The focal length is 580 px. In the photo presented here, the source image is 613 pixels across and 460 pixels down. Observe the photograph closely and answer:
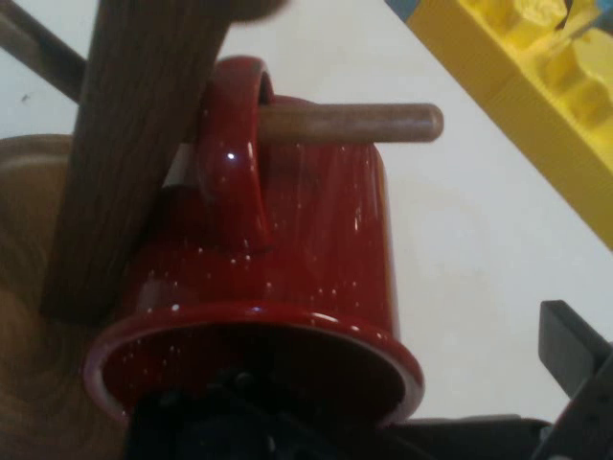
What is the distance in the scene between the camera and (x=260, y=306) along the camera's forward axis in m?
0.14

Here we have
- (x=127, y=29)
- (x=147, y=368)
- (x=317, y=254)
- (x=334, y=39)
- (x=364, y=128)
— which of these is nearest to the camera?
(x=127, y=29)

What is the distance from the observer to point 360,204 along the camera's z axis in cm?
18.8

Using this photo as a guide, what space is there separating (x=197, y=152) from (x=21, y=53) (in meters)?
0.04

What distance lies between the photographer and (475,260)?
0.38 m

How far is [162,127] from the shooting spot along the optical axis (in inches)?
5.44

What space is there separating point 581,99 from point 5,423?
2.327 feet

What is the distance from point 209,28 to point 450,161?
33.0 centimetres

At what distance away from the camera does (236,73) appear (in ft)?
0.51

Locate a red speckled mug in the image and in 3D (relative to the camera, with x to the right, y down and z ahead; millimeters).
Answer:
(315,250), at (2, 6, 165)

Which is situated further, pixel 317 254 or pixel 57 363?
pixel 57 363

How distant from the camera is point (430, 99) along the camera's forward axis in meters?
0.45

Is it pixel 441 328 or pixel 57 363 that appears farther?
pixel 441 328

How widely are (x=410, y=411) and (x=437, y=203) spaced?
22.7 centimetres

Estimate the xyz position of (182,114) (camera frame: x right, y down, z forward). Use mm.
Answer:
(-29, -27, 135)

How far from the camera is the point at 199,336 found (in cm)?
22.4

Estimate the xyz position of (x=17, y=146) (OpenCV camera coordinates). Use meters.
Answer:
(-0.131, -0.038, 0.264)

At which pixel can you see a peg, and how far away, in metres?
(364, 123), 0.143 metres

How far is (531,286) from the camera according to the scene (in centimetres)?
39.3
